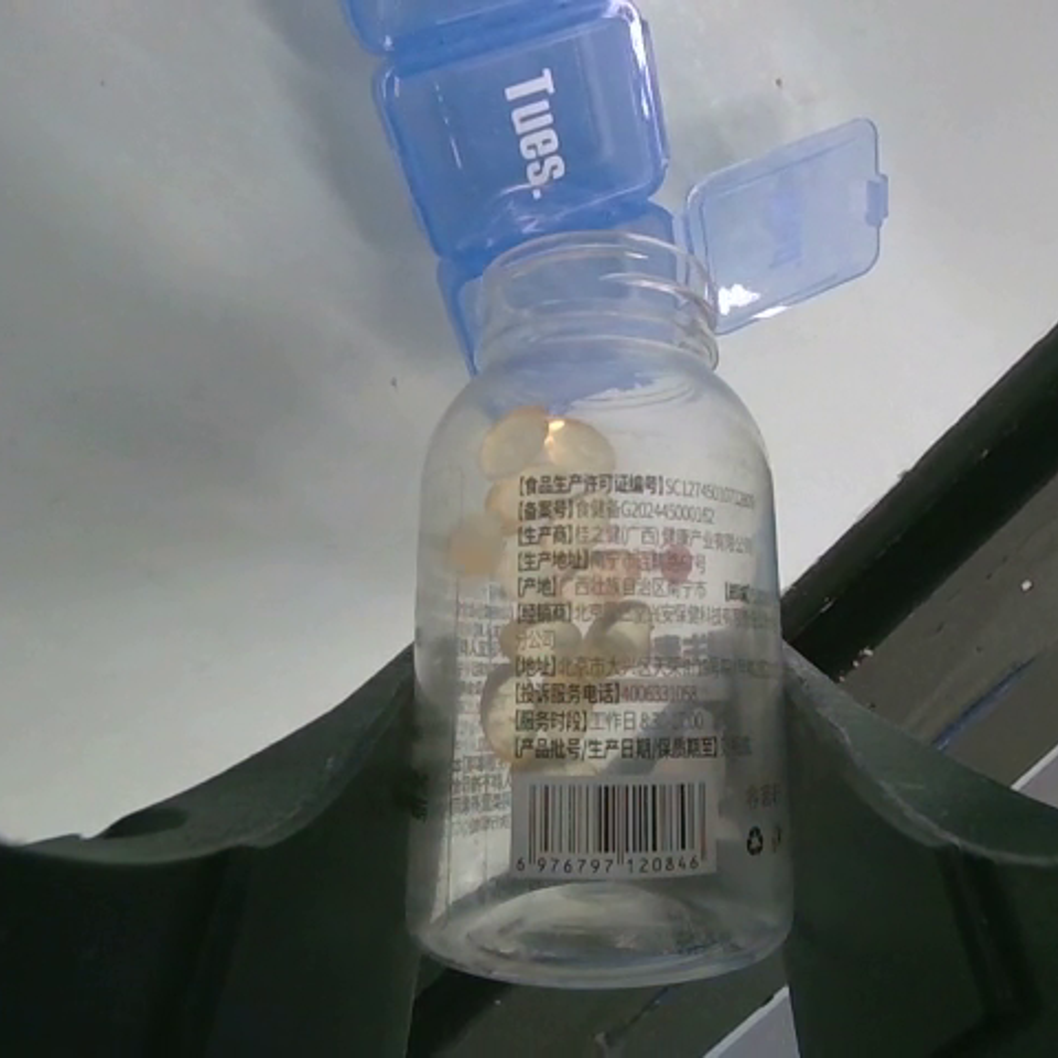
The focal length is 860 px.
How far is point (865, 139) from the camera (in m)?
0.164
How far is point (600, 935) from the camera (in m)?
0.095
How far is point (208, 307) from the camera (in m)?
0.140
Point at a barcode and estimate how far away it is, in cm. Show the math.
Position in the image: (578, 827)
Endpoints: (514, 827), (713, 827)
Size in pixels = 713 − 514 = 199 px
Actual size ≈ 2.3 cm
Depth = focal length × actual size / size in pixels = 860 × 2.3 / 199 = 9.9 cm
